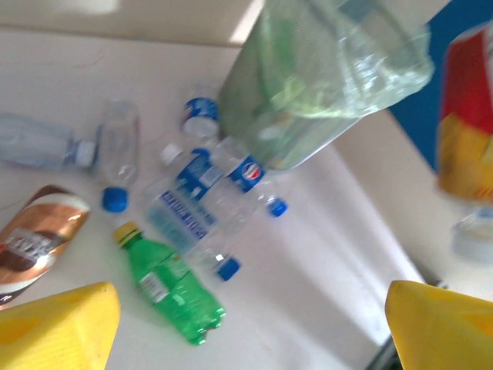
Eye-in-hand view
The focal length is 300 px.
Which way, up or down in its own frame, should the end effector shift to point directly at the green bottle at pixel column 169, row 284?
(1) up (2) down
2
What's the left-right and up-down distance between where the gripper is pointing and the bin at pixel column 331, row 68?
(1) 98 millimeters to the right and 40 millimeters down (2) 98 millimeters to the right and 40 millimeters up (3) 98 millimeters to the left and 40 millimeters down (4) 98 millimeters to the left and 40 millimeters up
2
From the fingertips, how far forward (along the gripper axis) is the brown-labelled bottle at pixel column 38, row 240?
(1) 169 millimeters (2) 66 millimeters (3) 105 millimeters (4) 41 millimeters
1
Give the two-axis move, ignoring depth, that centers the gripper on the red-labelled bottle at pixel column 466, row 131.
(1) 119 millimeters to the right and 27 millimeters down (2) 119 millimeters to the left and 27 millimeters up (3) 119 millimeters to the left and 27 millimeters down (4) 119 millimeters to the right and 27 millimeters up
4
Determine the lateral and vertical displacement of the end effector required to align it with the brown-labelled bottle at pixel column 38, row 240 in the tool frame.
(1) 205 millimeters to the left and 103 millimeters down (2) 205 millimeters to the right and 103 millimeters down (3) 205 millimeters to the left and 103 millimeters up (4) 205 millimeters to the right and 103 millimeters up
1
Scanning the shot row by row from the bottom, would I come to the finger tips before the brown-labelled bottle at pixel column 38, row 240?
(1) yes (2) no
1
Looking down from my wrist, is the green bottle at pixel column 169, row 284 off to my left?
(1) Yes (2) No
1
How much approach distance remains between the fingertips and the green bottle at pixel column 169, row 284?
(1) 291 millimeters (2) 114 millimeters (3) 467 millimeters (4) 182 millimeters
4
